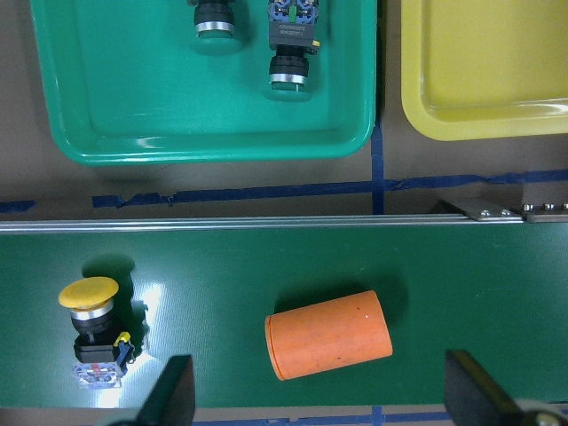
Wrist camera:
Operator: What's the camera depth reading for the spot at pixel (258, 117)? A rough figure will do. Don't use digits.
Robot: thirty-four centimetres
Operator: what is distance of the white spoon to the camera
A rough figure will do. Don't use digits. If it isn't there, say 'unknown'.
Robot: unknown
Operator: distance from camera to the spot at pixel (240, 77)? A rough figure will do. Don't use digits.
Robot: thirty-three centimetres
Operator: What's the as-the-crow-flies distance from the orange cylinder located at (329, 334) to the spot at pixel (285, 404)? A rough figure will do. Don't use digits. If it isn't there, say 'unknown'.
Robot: nine centimetres
